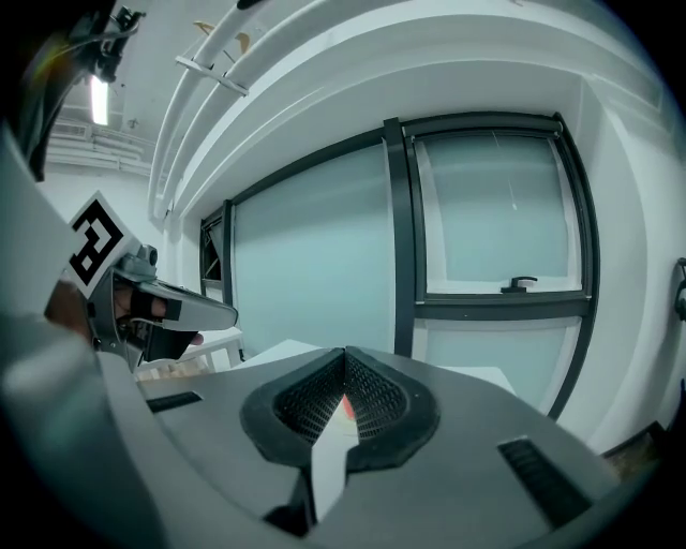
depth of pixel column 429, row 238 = 65.5 cm
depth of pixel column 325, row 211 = 90.7 cm
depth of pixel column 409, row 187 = 60.8 cm
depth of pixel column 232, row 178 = 104.0 cm
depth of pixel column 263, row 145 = 75.4 cm
